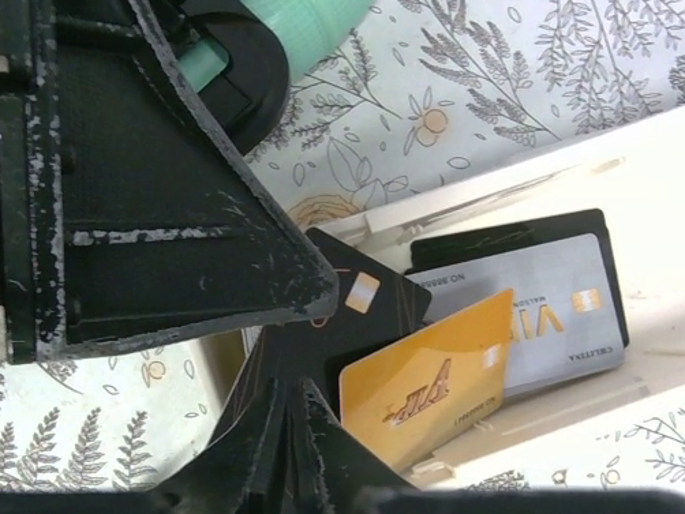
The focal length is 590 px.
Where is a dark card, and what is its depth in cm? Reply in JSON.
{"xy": [303, 349], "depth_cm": 17.0}
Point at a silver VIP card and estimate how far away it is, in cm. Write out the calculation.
Pixel: (564, 326)
Opposite edges: (503, 254), (535, 389)
Apparent span = sqrt((535 - 503)^2 + (389 - 254)^2) = 139 px
True span ≈ 5.7 cm
Depth = focal length * true span / apparent span = 590 * 5.7 / 139 = 24.2 cm
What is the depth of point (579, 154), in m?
0.198
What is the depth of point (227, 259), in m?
0.141
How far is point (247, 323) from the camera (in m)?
0.148
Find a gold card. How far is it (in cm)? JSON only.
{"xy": [423, 387], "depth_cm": 19.2}
